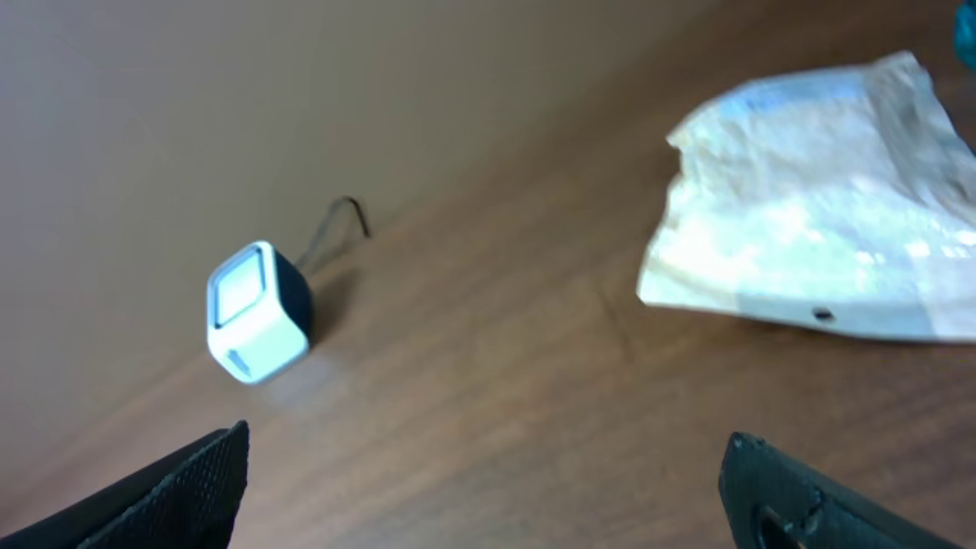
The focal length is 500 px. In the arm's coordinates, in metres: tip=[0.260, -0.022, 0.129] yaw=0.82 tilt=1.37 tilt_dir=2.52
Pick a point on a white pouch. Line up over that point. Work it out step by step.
White pouch: at (815, 237)
Where the gripper would land: below the picture
Gap right in the picture ≈ 0.109 m
Gap up in the picture ≈ 0.136 m
Picture right, in the arm's axes = (cos(yaw), sin(yaw)) = (cos(0.82), sin(0.82)) = (0.682, 0.731)
Picture up, in the arm's axes = (-sin(yaw), cos(yaw)) = (-0.731, 0.682)
Move = gap right * picture right + gap up * picture up = 0.109 * (0.682, 0.731) + 0.136 * (-0.731, 0.682) = (-0.025, 0.172) m
New position = tip + move = (0.260, -0.022) + (-0.025, 0.172) = (0.235, 0.150) m
Length of the move = sqrt((-0.025)^2 + 0.172^2) = 0.174 m
Lined up before moving (within 0.02 m)? 0.174 >= 0.02, so no
